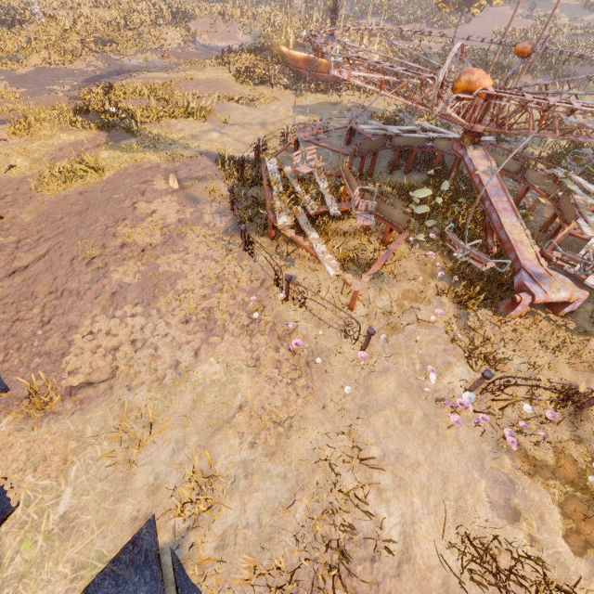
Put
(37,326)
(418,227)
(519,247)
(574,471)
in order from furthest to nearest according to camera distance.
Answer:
1. (418,227)
2. (519,247)
3. (37,326)
4. (574,471)

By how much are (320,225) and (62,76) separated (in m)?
22.9

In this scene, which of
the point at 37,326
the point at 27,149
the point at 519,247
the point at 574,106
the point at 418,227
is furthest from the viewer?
the point at 27,149

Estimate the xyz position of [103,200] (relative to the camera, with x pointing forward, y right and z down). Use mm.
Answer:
(9109, -5935, -2975)

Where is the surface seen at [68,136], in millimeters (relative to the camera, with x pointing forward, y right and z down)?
(11758, -9057, -6338)

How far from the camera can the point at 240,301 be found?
21.2 feet

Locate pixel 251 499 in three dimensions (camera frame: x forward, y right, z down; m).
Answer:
(4.19, -0.64, 2.86)

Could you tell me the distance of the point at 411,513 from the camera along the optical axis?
13.5ft

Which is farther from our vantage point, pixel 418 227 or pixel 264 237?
pixel 418 227

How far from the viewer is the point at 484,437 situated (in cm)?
491

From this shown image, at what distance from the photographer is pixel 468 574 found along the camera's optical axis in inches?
150

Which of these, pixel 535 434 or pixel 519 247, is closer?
pixel 535 434

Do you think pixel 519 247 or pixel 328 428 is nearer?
pixel 328 428

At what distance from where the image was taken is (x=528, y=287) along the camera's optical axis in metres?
6.52

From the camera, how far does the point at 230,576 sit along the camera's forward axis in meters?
3.77

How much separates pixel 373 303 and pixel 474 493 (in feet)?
12.4

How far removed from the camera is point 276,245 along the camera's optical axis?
7969 mm

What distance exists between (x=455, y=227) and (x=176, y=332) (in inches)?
325

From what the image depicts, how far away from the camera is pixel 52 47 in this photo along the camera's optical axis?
21703 mm

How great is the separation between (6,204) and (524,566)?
14019 millimetres

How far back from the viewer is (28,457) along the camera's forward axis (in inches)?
176

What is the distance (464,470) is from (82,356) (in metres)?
6.87

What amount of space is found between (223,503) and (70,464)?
2407mm
